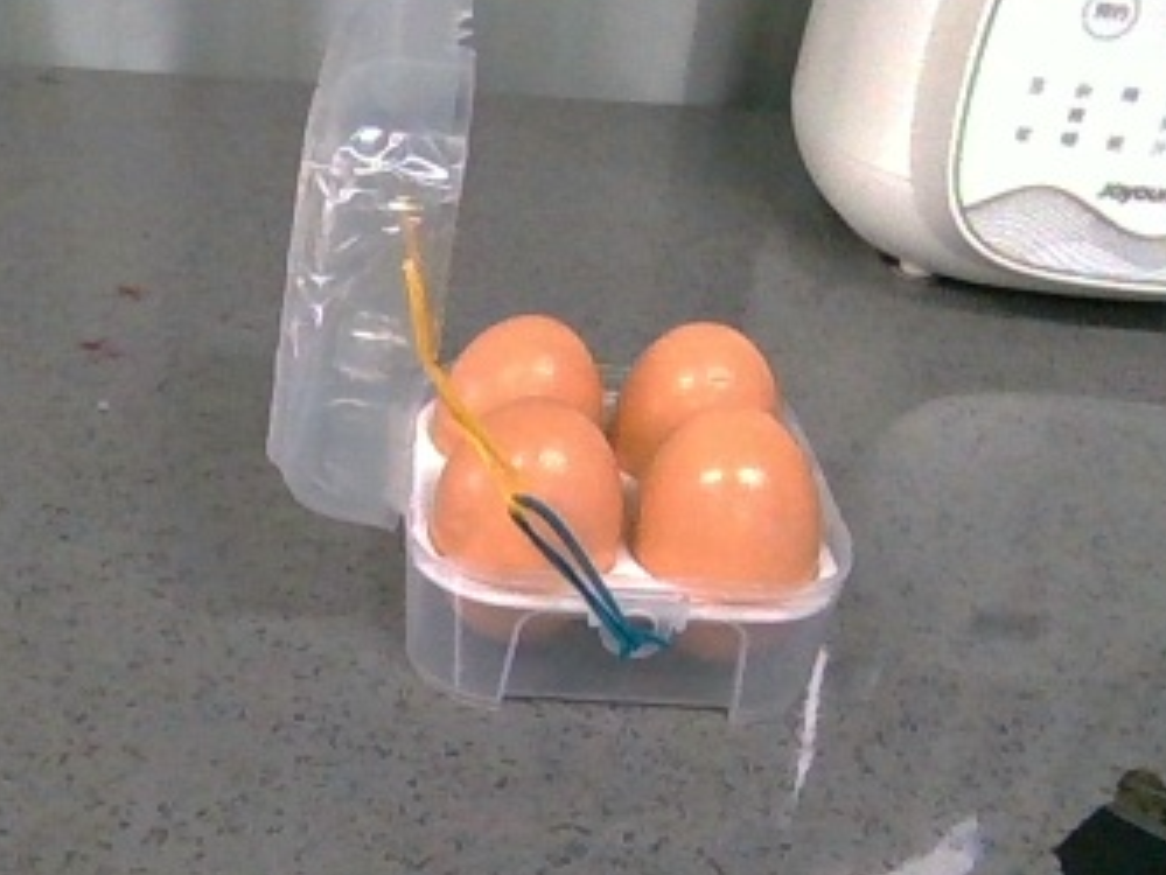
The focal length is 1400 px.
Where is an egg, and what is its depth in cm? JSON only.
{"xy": [733, 498], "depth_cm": 30.1}
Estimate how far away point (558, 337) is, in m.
0.34
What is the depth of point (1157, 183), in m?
0.47
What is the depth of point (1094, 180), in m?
0.48
